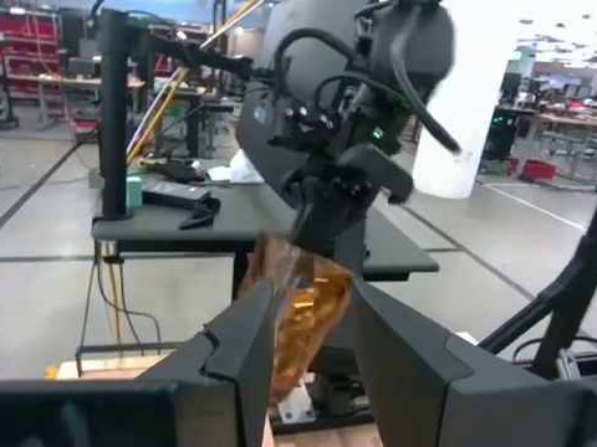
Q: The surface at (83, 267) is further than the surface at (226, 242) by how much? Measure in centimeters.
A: Roughly 153.2 centimeters.
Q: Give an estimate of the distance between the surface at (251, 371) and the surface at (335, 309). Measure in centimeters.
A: Roughly 23.2 centimeters.
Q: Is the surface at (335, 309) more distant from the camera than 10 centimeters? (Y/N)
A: Y.
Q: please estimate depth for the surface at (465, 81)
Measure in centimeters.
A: Roughly 385.7 centimeters.
